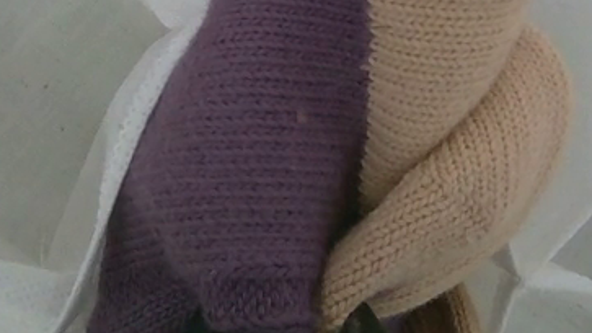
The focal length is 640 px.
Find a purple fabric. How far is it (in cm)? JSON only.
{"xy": [238, 190], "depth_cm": 7.8}
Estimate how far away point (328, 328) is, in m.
0.079
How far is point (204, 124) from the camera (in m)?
0.081
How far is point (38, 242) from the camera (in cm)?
15.2
